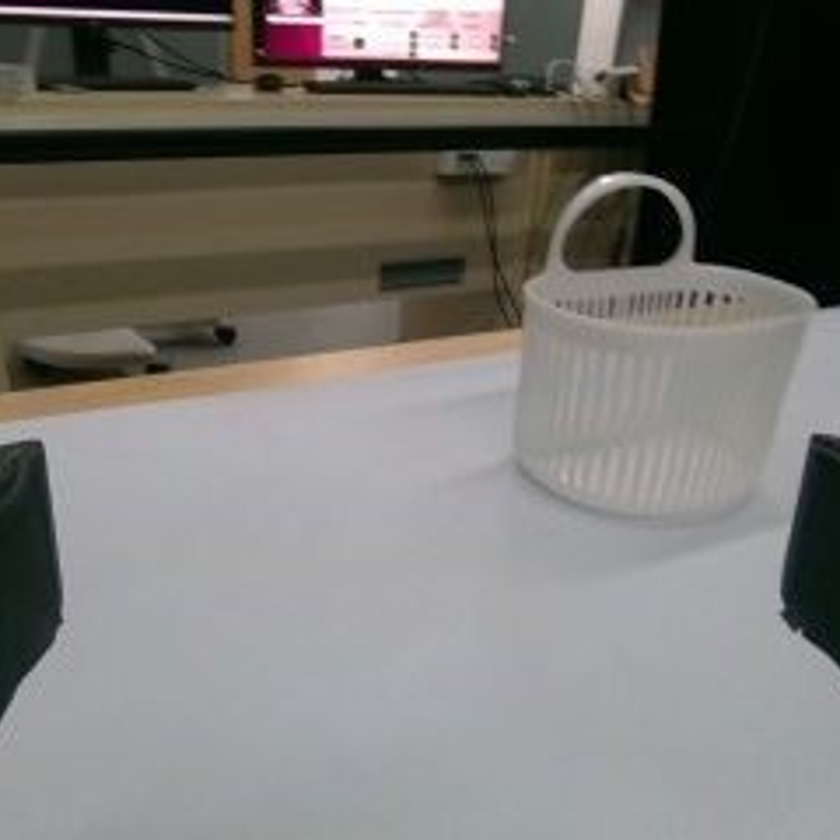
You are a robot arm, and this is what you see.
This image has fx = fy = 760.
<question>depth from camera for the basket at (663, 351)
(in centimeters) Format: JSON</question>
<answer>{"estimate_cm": 30.9}</answer>
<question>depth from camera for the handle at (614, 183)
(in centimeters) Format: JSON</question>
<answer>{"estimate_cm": 36.6}</answer>
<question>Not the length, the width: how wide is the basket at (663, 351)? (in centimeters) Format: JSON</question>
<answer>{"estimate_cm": 11.7}</answer>
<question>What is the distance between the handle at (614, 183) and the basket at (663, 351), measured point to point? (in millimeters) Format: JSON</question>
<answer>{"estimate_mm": 104}</answer>
